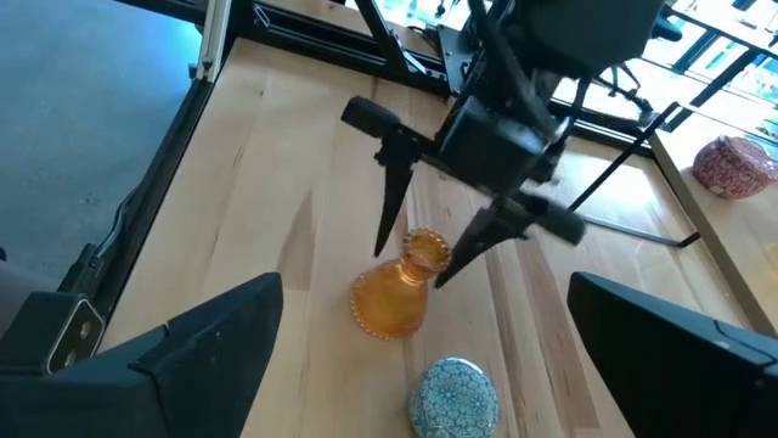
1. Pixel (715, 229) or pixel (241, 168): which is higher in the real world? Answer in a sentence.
Pixel (715, 229) is higher.
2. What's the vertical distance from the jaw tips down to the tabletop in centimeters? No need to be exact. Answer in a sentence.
I'd estimate 22 centimeters.
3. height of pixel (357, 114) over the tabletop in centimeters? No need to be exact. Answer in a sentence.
Its height is 15 centimeters.
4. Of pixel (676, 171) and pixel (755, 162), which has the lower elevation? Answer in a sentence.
Pixel (676, 171) is lower.
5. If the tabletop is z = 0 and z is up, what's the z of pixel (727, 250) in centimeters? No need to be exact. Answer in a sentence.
It's 15 centimeters up.
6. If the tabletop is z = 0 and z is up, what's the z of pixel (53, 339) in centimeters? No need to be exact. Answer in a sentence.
It's 5 centimeters up.
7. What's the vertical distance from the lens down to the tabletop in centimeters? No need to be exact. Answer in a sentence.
It's 31 centimeters up.
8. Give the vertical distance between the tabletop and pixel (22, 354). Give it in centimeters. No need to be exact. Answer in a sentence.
Its height is 5 centimeters.
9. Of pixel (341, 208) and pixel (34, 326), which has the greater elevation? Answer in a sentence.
It's pixel (34, 326).
